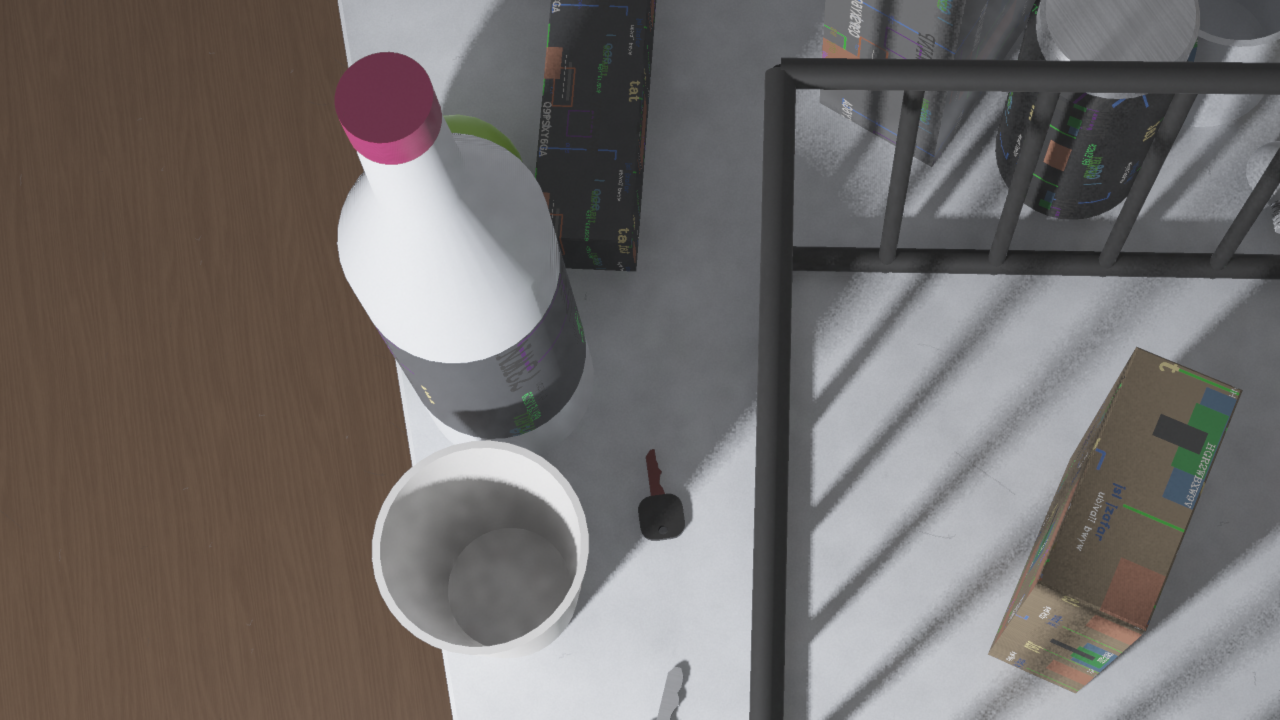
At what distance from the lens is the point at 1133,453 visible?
2.275ft

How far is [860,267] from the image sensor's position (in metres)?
0.882

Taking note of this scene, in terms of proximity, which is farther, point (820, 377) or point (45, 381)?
point (45, 381)

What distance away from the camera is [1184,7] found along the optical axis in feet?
2.511

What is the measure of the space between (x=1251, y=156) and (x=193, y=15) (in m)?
1.052

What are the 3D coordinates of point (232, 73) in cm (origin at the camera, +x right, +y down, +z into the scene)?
(-34.0, -23.9, 166.8)

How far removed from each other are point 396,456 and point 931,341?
75.7 cm

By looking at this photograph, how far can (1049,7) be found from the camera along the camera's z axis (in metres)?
0.769

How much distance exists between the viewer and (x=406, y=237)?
66.3 centimetres

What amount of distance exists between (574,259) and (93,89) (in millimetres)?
911

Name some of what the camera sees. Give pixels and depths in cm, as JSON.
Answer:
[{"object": "key", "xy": [659, 507], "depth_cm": 86.4}, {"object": "box", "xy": [1116, 522], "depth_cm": 68.7}]

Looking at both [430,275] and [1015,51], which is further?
[1015,51]

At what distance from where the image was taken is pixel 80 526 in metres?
1.562

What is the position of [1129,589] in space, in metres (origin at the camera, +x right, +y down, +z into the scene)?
(0.166, 0.078, 0.680)

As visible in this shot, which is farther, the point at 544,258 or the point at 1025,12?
the point at 1025,12

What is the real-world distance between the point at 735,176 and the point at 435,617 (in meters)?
0.245

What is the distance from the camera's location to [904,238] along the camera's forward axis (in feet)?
2.939

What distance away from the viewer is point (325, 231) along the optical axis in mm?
1622
